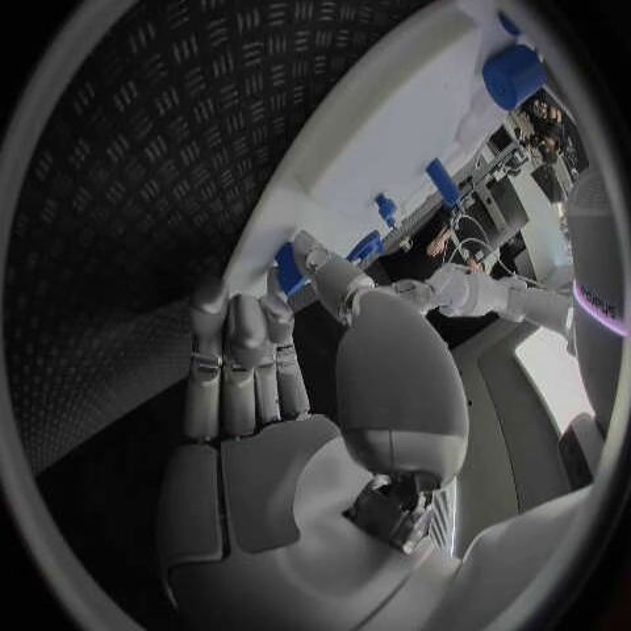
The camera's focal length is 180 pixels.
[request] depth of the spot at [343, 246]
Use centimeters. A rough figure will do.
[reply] It's about 22 cm away.
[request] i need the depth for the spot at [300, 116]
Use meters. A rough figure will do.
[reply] It's roughly 0.05 m from the lens.
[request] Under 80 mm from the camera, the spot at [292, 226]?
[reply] no
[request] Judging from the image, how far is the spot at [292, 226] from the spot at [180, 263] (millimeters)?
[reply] That's roughly 66 mm.
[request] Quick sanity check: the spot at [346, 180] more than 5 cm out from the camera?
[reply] yes
